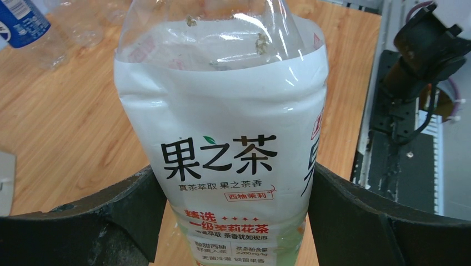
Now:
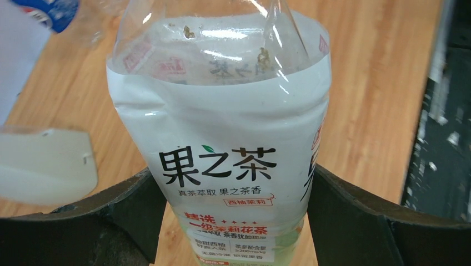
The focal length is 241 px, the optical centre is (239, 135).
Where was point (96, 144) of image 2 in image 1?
[23, 169]
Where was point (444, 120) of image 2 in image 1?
[368, 186]
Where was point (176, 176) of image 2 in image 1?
moved
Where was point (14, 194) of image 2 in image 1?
out of view
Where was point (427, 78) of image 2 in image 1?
[356, 150]
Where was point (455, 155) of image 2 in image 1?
hidden
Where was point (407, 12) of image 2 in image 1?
[342, 96]
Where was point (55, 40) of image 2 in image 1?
[9, 53]
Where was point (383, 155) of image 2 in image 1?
hidden
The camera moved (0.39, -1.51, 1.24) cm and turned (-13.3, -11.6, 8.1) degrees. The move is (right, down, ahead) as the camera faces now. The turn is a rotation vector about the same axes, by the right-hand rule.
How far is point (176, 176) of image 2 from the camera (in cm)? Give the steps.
In image 1: it moved, so can't triangulate
Depth ~ 10.0 cm
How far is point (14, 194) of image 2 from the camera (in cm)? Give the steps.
In image 1: out of view, so can't triangulate
Depth ~ 32.1 cm
